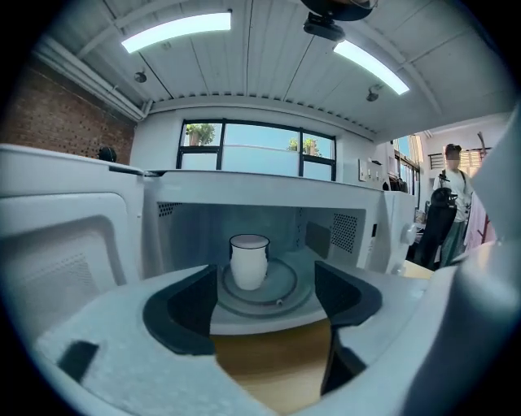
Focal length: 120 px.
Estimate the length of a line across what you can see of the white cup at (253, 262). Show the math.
Real span: about 6.7 cm
Edges: (229, 262), (267, 262)
Span in pixels = 267 - 229 = 38 px
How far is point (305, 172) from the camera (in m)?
2.50
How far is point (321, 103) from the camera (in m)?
1.80
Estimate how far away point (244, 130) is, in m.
2.28
